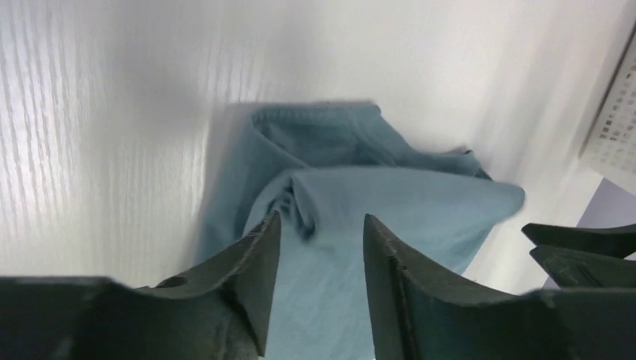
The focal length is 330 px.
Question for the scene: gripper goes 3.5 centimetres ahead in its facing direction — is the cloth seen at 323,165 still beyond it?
yes
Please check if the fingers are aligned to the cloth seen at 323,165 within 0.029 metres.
no
